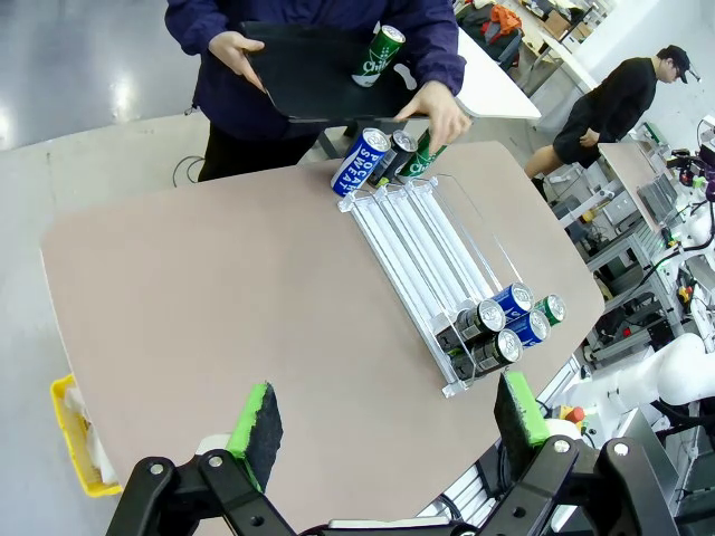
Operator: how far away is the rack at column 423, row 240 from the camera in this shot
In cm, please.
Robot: 75.8 cm
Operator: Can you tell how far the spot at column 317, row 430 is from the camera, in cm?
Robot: 51.2 cm
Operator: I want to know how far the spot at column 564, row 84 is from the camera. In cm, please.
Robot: 311.6 cm
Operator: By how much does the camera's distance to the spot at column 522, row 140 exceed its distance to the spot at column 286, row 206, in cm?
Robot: 279.9 cm
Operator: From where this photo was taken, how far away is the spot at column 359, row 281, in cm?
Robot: 65.3 cm
